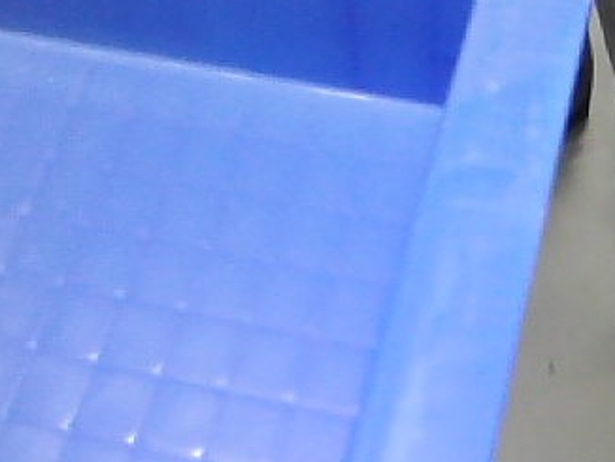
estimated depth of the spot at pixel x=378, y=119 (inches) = 12.5
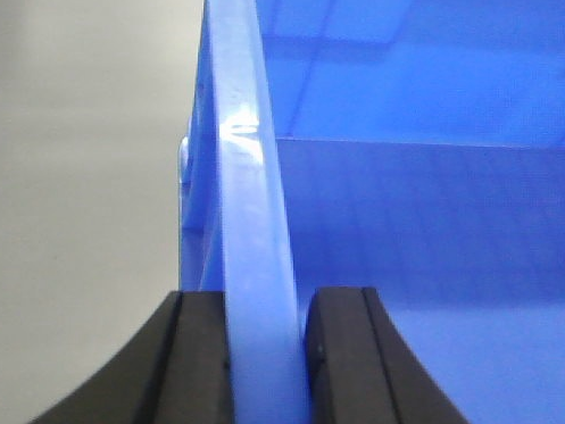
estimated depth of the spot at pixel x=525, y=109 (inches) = 14.6
